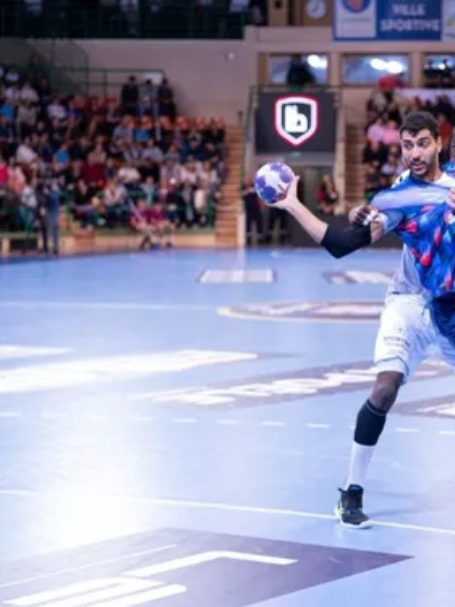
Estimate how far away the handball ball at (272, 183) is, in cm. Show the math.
Endpoints: (271, 161), (271, 205)
True size ≈ 22.1 cm
Size in the image = 205 − 161 = 44 px
Focal length ≈ 1560 px
Distance = focal length × true size / size in the image = 1560 × 22.1 / 44 = 783.5 cm
